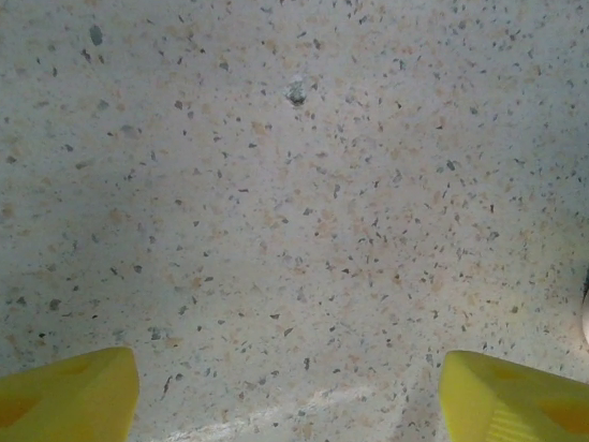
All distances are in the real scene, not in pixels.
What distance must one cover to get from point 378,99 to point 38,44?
11.2cm

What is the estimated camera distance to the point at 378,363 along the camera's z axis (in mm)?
161

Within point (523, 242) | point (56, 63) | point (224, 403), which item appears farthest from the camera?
point (523, 242)

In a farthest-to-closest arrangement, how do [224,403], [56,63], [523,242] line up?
[523,242]
[224,403]
[56,63]

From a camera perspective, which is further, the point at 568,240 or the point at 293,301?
the point at 568,240

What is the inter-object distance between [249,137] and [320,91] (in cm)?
3.2

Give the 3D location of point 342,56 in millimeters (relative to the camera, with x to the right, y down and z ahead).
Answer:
(17, -59, 150)

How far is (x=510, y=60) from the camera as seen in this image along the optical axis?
18.4 centimetres

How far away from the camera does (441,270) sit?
0.17 metres

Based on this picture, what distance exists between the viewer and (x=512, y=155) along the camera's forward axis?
18.6cm

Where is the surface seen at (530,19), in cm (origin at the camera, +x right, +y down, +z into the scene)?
(10.6, -9.0, 18.8)

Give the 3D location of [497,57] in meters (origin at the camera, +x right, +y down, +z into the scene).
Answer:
(0.088, -0.071, 0.181)

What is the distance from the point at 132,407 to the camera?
0.301ft

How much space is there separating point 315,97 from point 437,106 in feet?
0.18

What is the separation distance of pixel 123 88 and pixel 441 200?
0.12m

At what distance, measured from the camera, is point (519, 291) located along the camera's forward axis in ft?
0.63

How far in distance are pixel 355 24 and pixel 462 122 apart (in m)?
0.06

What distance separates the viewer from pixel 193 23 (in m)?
0.13

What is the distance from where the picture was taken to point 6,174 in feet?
0.36

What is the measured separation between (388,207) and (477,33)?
0.281 feet

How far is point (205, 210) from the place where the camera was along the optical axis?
5.21 inches

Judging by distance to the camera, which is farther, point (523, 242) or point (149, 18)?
point (523, 242)

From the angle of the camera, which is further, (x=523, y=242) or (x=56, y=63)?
(x=523, y=242)
